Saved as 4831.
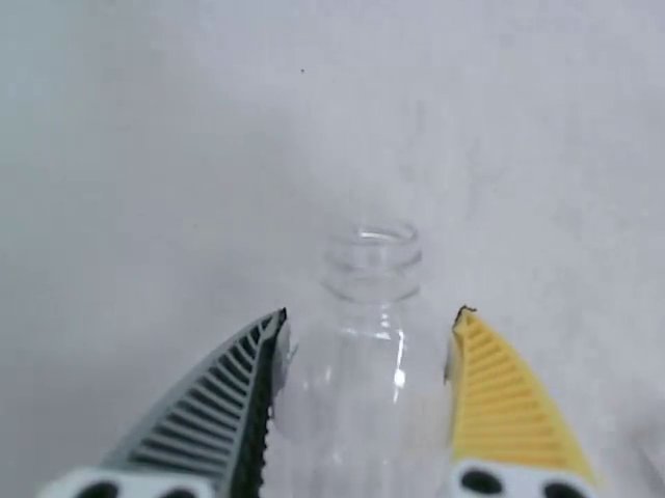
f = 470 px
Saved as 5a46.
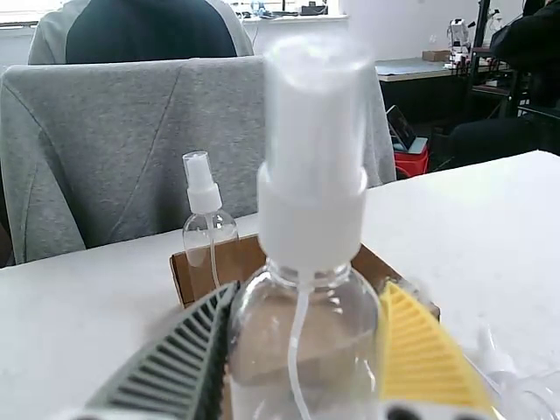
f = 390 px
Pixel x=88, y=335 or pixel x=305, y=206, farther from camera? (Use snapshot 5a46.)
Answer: Pixel x=88, y=335.
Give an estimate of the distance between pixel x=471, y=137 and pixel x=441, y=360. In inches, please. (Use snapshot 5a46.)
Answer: Roughly 59.9 inches.
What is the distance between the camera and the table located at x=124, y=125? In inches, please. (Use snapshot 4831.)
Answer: Roughly 6.6 inches.
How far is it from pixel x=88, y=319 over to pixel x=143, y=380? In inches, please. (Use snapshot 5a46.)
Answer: Roughly 13.3 inches.
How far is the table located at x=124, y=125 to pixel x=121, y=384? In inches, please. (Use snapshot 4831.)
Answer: Roughly 3.7 inches.
